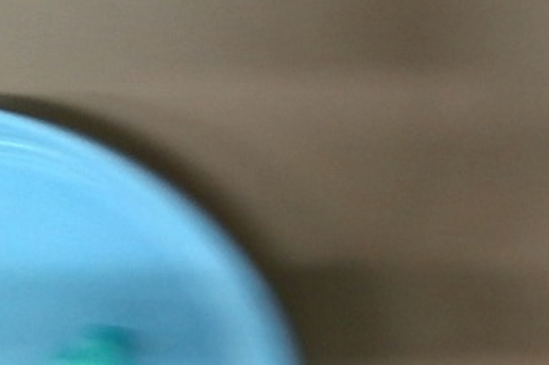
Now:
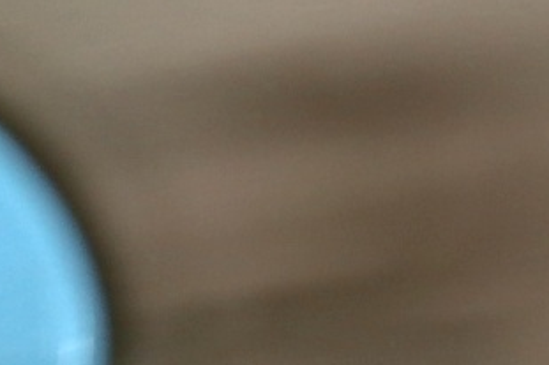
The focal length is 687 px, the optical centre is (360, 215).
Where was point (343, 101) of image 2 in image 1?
out of view
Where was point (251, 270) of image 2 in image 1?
out of view
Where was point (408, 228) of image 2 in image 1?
out of view
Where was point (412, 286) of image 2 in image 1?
out of view
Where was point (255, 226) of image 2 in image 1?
[432, 361]
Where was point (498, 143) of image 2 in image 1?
out of view
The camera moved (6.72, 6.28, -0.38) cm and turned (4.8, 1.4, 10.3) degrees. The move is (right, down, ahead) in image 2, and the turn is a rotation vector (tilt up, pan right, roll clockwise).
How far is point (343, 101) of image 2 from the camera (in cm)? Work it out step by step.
Match in image 1: out of view, so can't triangulate
Estimated depth ≈ 22.9 cm
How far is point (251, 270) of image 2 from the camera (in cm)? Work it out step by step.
Match in image 1: out of view, so can't triangulate
Estimated depth ≈ 24.6 cm
